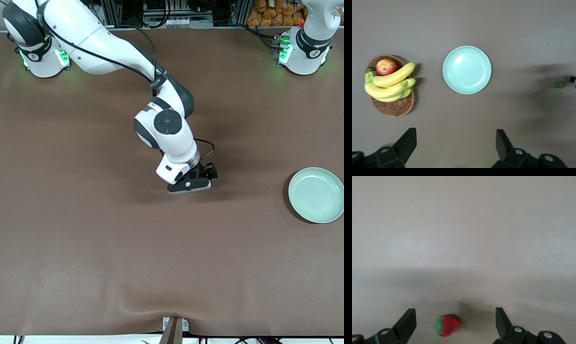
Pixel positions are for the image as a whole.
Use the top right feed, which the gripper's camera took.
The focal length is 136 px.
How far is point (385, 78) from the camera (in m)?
0.52
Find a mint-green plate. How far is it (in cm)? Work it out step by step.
Location: (467, 69)
Edge pixels: (442, 70), (491, 70)
Apparent size = 491 - 442 = 49 px
Physical size: about 20.2 cm
Depth = focal length * physical size / apparent size = 136 * 20.2 / 49 = 56.1 cm
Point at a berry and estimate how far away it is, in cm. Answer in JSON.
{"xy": [560, 84], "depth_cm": 56.4}
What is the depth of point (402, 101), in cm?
62.3
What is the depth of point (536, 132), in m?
0.62
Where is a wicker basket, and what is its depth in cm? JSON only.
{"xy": [394, 108], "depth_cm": 62.9}
